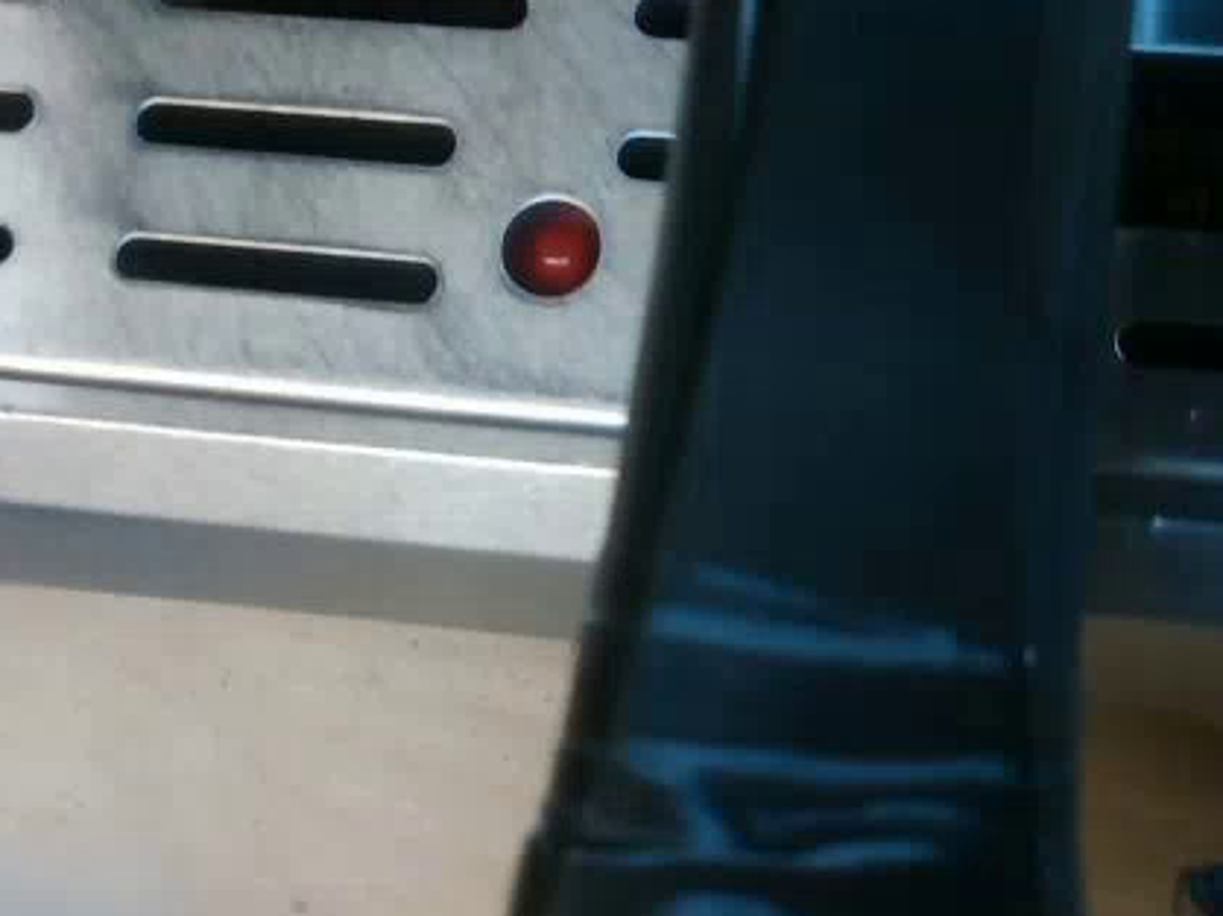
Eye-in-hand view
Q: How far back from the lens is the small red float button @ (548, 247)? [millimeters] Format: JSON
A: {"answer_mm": 196}
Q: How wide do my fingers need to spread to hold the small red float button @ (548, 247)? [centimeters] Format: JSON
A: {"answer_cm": 1.1}
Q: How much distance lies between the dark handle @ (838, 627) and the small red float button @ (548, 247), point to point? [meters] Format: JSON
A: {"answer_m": 0.127}
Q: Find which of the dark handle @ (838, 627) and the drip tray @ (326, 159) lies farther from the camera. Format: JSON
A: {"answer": "drip tray"}
